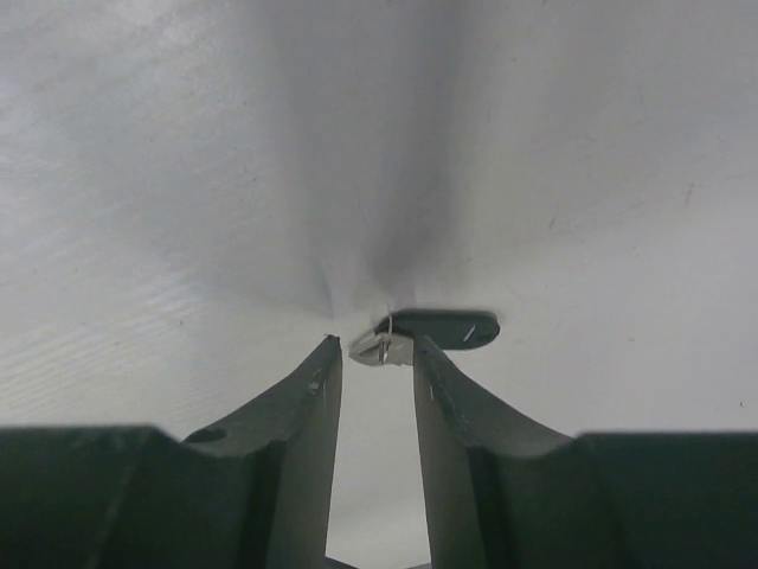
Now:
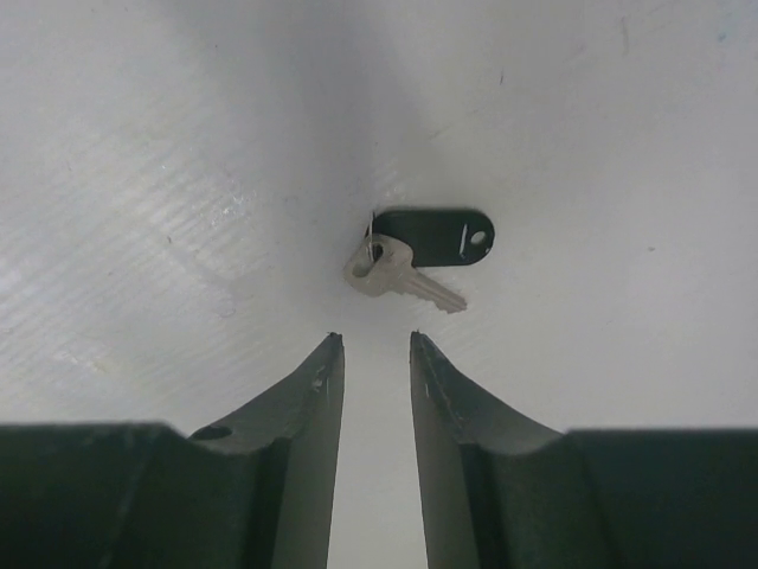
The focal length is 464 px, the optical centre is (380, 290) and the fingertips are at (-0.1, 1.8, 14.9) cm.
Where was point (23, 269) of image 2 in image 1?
[23, 338]
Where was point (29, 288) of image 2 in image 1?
[29, 351]
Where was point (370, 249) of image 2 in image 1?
[378, 336]
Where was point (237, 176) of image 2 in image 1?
[257, 281]
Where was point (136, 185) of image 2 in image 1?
[150, 285]
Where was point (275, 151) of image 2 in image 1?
[300, 265]
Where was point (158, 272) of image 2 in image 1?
[165, 343]
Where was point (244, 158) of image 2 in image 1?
[267, 269]
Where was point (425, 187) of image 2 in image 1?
[443, 293]
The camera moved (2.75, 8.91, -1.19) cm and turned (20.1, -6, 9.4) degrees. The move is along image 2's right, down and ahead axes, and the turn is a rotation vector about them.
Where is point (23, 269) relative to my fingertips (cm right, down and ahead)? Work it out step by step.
Same point in image 1: (23, 338)
Lens distortion: small
Corrected for the turn = (23, 338) rotated by (-20.1, 6, -9.4) degrees = (83, 565)
Parallax in y = 565 - 269 = 296 px
Pixels from centre = 565 - 290 = 275 px
Depth = (focal length * move down - pixels from centre * move ahead) / parallax = (464 * 8.91 - 275 * (-1.19)) / 296 = (4134.24 - (-327.25)) / 296 = 4461.49 / 296 = 15.1 cm
Right of the camera ~ -11.8 cm
Down from the camera ~ -0.7 cm
From the fingertips = (right, down, depth) - fingertips = (-11.8, -0.7, 15.1) - (-0.1, 1.8, 14.9) = (-11.7, -2.5, 0.2) cm
Is that point where the fingertips would close? no
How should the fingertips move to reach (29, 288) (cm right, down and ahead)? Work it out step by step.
Same point in image 1: (29, 351)
Lens distortion: small
Corrected for the turn = (29, 351) rotated by (-20.1, 6, -9.4) degrees = (88, 580)
Parallax in y = 580 - 288 = 292 px
Pixels from centre = 580 - 290 = 290 px
Depth = (focal length * move down - pixels from centre * move ahead) / parallax = (464 * 8.91 - 290 * (-1.19)) / 292 = (4134.24 - (-345.1)) / 292 = 4479.34 / 292 = 15.3 cm
Right of the camera ~ -11.8 cm
Down from the camera ~ -0.1 cm
From the fingertips = (right, down, depth) - fingertips = (-11.8, -0.1, 15.3) - (-0.1, 1.8, 14.9) = (-11.7, -1.9, 0.4) cm
Is that point where the fingertips would close? no
